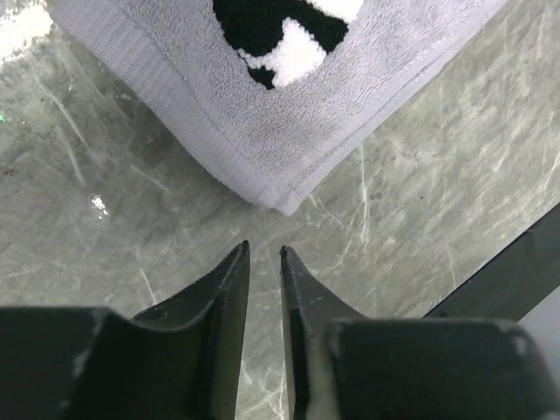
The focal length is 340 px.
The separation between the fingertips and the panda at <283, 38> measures 89 mm.
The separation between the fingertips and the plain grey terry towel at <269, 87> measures 71 mm.
